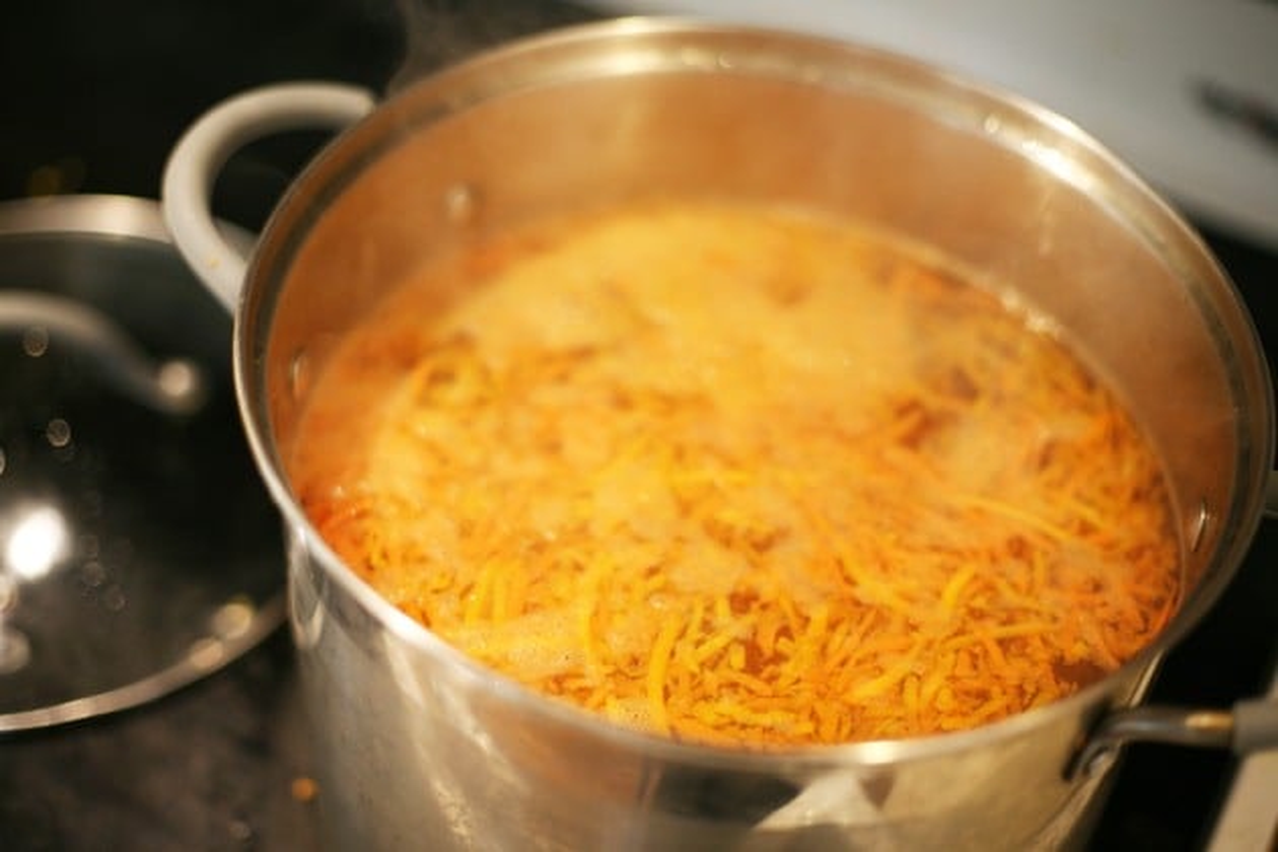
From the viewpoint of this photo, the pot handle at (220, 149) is 60.3 cm away.
